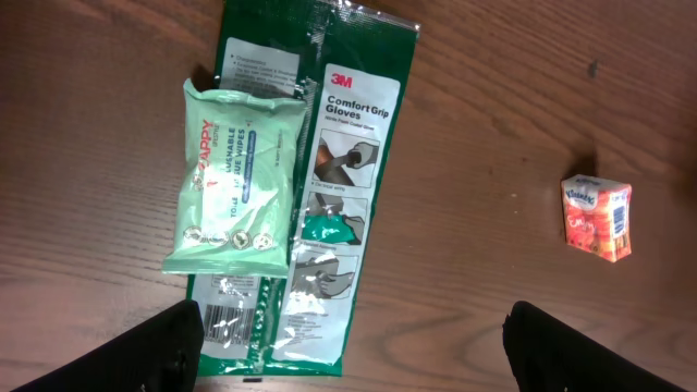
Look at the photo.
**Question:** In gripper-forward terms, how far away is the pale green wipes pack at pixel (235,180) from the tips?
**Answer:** 14.1 centimeters in the pointing direction.

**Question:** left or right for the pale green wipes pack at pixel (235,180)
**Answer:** From what I can see, left.

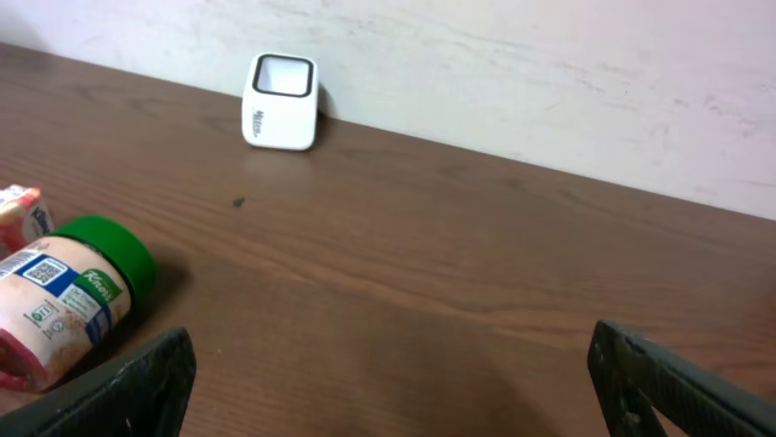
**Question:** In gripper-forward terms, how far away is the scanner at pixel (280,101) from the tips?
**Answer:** 41.2 centimeters in the pointing direction.

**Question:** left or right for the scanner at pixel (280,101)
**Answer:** From what I can see, left.

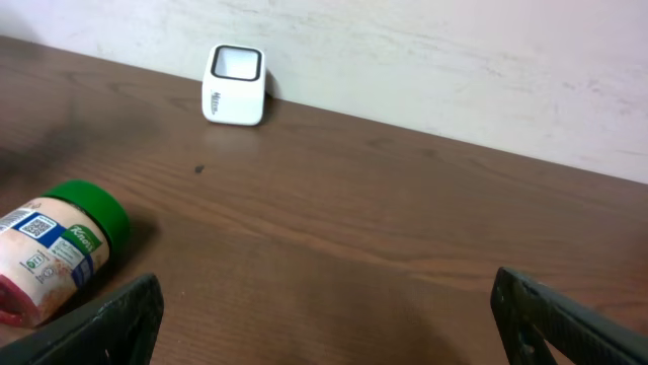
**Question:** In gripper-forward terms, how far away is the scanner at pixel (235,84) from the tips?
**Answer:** 41.0 centimeters in the pointing direction.

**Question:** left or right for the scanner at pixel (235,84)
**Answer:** From what I can see, left.

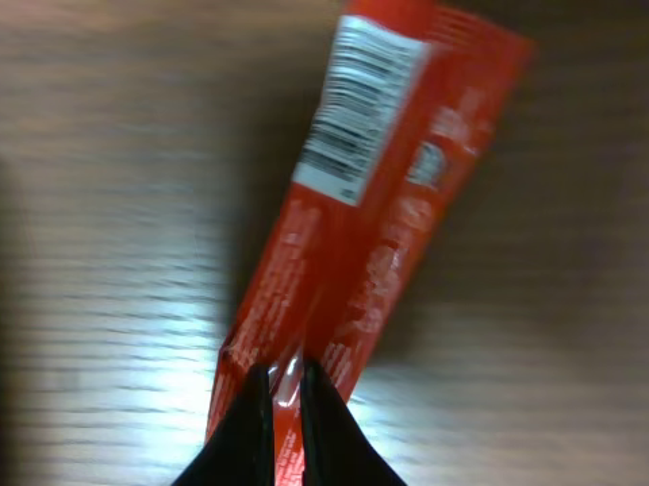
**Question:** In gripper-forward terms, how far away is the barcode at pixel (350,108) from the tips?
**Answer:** 0.8 centimeters in the pointing direction.

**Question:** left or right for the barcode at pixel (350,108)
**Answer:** From what I can see, right.

